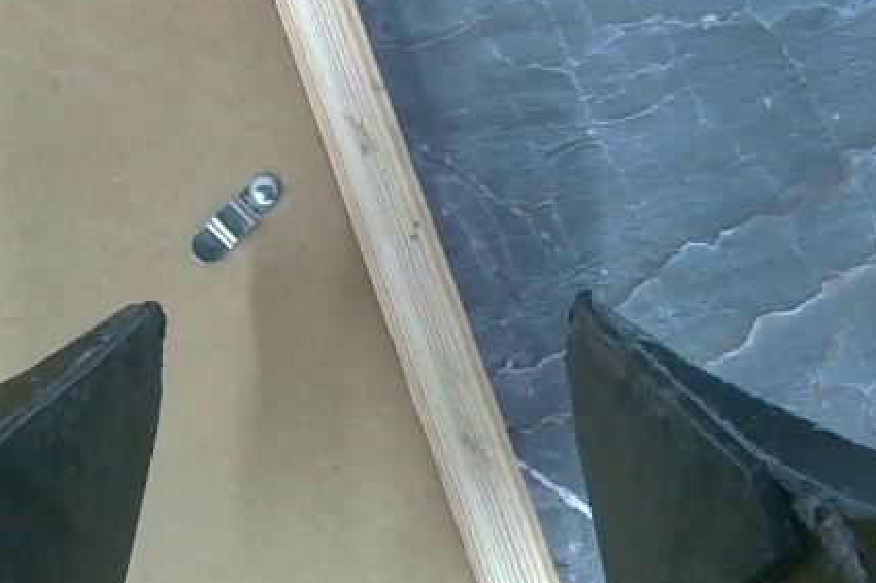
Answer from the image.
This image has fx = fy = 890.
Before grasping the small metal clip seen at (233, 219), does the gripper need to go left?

Yes

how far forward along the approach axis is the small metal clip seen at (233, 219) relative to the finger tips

~44 millimetres

